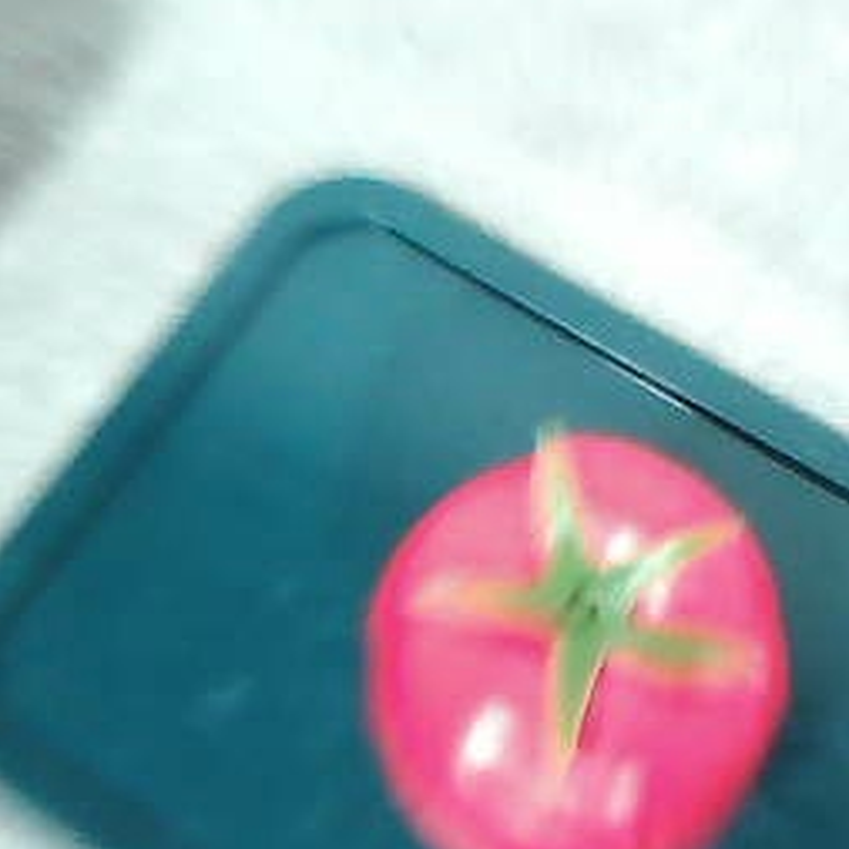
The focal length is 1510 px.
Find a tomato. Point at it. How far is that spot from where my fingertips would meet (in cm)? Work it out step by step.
Where the fingertips would meet: at (515, 758), depth: about 12.3 cm
Tomato: at (578, 682), depth: about 24.8 cm
Ahead = object depth - fingertip depth = 24.8 - 12.3 = 12.5 cm
Right of the fingertips: about 1.1 cm
Down from the fingertips: about 1.8 cm
Total distance = sqrt(ahead^2 + right^2 + down^2) = sqrt(12.5^2 + 1.1^2 + 1.8^2) = 12.7 cm
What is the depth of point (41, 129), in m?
0.374
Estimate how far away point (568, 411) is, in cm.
33.6
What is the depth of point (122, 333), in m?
0.352
